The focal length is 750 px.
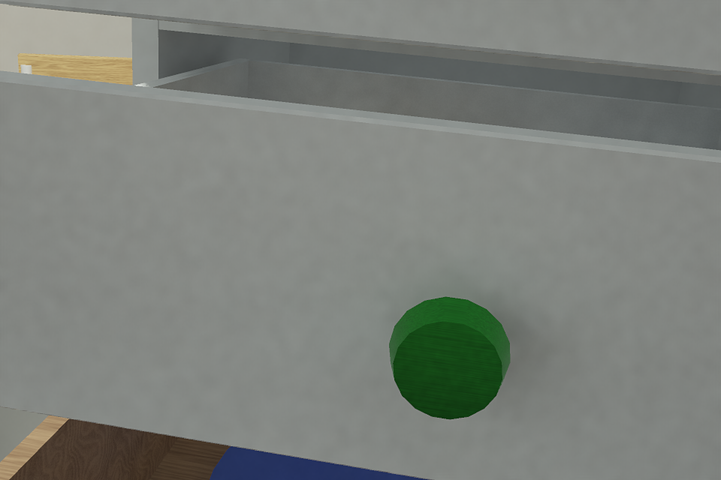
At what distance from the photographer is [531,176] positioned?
0.176 m

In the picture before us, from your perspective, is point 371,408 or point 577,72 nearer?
point 371,408

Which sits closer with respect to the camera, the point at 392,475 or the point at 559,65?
the point at 559,65

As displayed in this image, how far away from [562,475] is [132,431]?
0.213 metres

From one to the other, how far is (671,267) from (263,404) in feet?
0.366

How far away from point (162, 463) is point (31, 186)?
22.5 cm

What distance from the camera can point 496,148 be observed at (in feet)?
0.574

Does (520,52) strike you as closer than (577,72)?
Yes

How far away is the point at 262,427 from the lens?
8.23 inches

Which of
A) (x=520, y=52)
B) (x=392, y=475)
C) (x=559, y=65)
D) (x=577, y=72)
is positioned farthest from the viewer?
(x=577, y=72)

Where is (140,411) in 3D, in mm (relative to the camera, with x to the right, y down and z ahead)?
(-63, 49, 214)

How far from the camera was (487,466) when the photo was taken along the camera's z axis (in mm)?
202

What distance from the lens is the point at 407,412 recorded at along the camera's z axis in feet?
0.657

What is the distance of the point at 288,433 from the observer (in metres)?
0.208

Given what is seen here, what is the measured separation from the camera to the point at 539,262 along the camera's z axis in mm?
182

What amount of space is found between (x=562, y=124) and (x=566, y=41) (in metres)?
0.240

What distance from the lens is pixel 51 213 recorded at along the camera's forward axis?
0.199 metres

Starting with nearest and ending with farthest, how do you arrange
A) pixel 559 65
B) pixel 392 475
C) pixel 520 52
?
pixel 520 52 < pixel 559 65 < pixel 392 475

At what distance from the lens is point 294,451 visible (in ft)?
0.688

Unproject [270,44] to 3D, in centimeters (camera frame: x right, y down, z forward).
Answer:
(-6.5, -14.2, 54.3)

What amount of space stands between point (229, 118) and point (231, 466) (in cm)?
23.0

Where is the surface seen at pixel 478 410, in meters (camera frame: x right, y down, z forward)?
(0.026, 0.038, 0.166)
